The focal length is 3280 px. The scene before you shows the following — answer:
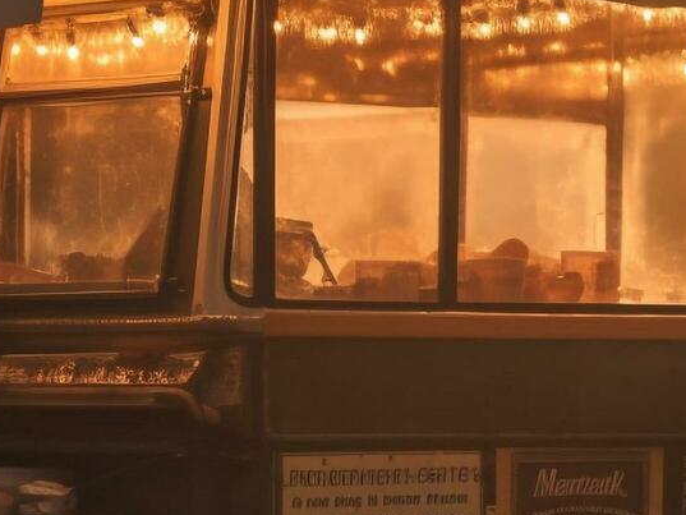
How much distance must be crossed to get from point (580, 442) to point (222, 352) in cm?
137

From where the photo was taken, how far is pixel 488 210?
10.1 metres

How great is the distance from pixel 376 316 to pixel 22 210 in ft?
3.98

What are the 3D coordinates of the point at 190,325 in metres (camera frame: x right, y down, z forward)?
(-0.43, 0.19, 9.36)

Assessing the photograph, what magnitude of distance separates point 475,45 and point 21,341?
165 centimetres

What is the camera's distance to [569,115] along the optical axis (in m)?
10.3

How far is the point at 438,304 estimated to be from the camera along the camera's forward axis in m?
9.86

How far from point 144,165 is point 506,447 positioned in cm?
139

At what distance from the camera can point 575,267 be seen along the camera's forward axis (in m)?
10.3

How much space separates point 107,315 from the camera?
9.64m

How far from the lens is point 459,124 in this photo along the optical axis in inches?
390

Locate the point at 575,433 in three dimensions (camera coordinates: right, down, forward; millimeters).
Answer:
(716, 543, 10092)

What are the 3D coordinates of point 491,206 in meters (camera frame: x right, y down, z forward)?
(0.45, -0.16, 10.07)

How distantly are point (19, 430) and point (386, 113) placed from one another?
56.7 inches

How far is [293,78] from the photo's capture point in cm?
958

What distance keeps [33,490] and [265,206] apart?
105 centimetres

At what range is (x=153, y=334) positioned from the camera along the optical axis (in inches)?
372

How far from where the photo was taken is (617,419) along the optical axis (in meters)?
10.2
